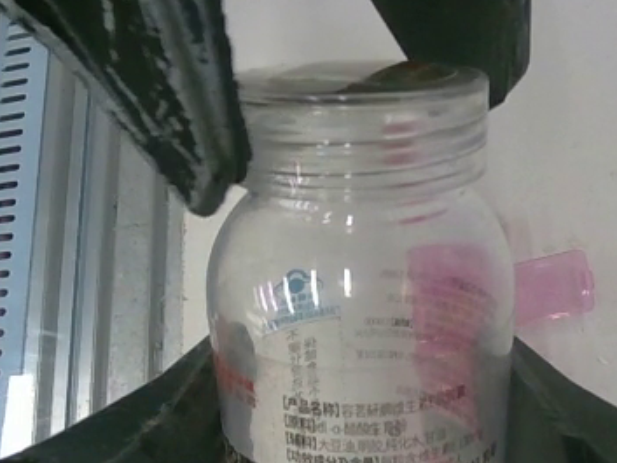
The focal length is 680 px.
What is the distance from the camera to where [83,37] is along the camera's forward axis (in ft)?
0.285

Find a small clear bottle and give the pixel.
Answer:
[359,292]

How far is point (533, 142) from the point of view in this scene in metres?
0.343

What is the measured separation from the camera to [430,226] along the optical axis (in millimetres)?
94

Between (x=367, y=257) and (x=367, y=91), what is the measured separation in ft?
0.073

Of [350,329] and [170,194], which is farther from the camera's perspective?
[170,194]

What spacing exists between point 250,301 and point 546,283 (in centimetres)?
24.9

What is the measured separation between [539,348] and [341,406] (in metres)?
0.241

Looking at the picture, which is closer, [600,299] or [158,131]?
[158,131]

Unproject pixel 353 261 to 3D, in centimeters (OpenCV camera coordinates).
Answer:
(0.6, 0.4, 9.3)

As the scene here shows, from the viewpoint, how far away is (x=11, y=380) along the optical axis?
37.2 centimetres

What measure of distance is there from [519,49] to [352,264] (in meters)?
0.046

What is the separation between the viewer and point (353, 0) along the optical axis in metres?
0.395

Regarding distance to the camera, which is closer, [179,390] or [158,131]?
[158,131]

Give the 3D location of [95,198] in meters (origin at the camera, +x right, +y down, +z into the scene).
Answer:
(-0.119, -0.018, 0.396)

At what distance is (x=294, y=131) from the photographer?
0.092 meters

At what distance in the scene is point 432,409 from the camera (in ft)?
0.320

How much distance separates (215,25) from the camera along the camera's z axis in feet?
0.247
